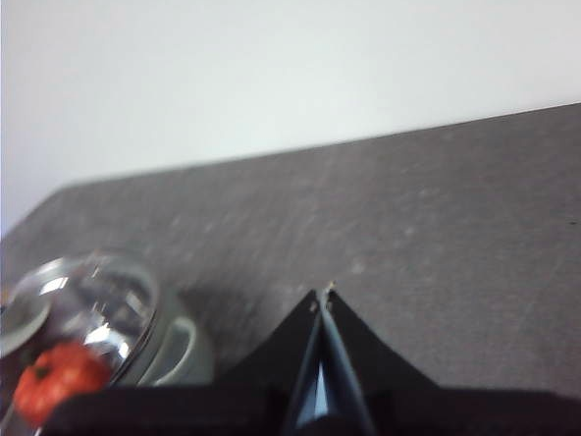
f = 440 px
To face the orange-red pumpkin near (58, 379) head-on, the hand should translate twenty-three centimetres left and twenty centimetres down.
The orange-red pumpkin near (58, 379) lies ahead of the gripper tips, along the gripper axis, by twenty centimetres.
